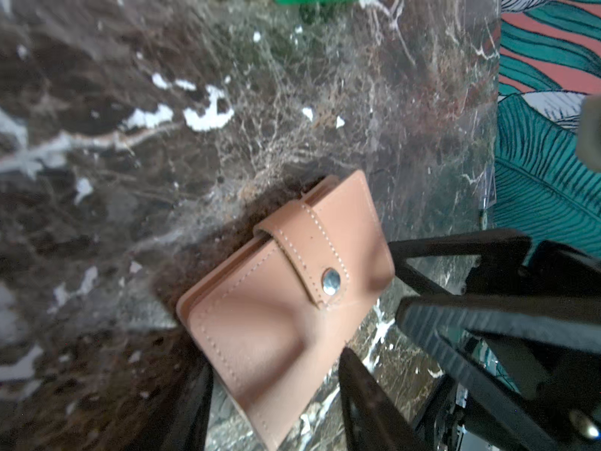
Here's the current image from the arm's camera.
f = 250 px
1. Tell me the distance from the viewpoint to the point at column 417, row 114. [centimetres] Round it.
Looks like 23 cm.
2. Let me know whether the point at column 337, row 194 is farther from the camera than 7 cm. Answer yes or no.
Yes.
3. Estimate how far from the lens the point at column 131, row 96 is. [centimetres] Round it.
Close to 7 cm.
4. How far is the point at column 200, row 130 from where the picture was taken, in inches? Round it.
It's 3 in away.
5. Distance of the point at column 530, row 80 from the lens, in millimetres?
The point at column 530, row 80 sits about 486 mm away.
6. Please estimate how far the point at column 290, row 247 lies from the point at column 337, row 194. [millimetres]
Straight line: 35 mm.
